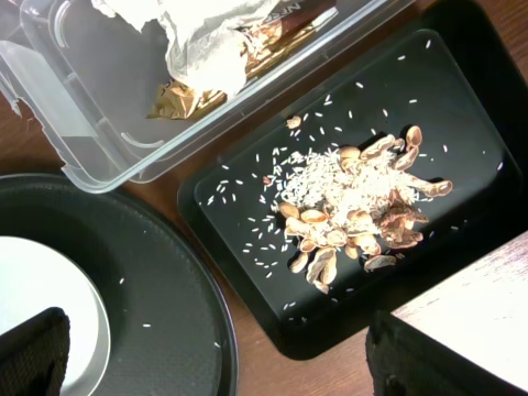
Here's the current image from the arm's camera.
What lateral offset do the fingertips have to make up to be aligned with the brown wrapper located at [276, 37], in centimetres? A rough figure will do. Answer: 5 to the right
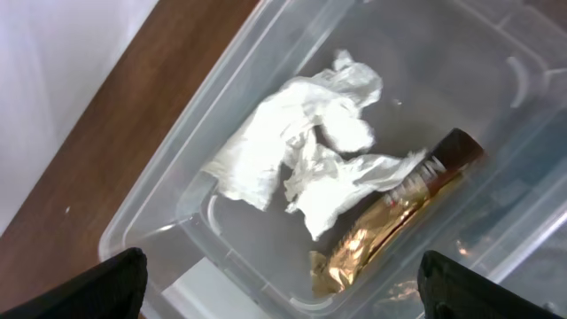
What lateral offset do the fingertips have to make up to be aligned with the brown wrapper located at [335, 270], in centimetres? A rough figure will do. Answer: 4 to the right
